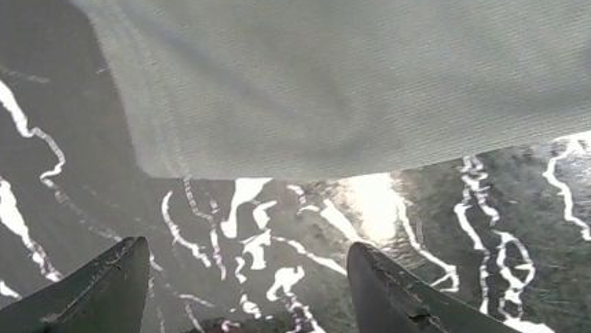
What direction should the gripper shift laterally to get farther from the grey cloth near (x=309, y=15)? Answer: left
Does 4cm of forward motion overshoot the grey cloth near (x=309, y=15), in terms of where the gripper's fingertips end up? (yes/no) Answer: no
